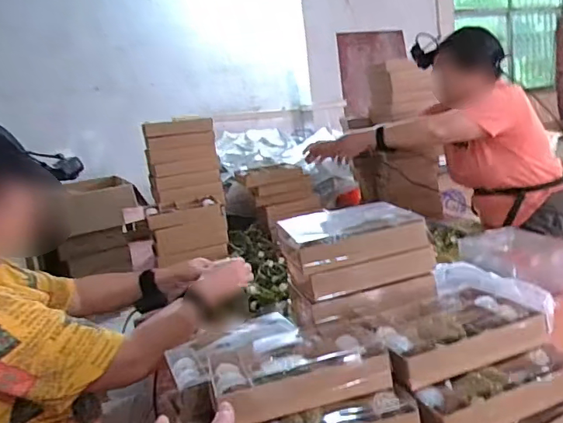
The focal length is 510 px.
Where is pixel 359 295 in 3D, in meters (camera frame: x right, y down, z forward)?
(0.124, 0.133, 0.805)

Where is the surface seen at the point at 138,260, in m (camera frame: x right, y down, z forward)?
(-0.633, 0.219, 2.333)

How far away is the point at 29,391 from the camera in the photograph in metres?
0.873

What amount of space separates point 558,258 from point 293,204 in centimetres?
106.8

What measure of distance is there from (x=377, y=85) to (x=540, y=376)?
1.574m

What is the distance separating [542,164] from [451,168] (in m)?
0.305

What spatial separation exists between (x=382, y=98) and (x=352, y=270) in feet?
4.711

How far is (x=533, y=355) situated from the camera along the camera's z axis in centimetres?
65.6

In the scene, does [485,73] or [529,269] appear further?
[485,73]

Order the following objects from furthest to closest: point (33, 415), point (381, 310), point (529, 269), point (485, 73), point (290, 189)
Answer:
point (290, 189) → point (485, 73) → point (529, 269) → point (33, 415) → point (381, 310)

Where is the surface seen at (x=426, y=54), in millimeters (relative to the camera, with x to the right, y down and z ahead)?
(509, -549, 1771)

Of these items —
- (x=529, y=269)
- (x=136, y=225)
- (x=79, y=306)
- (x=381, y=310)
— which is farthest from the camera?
(x=136, y=225)

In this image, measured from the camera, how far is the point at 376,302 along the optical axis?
0.807 m

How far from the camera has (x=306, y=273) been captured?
2.563 feet

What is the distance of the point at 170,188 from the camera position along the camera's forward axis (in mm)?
1825

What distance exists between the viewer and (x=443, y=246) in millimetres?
1607

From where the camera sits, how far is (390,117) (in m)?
2.094

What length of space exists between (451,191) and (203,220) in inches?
45.13

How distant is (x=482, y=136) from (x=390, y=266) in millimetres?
943

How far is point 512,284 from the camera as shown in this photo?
1052 mm

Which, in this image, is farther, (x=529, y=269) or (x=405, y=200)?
(x=405, y=200)

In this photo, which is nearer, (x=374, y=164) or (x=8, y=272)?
(x=8, y=272)

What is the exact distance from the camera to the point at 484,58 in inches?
65.00
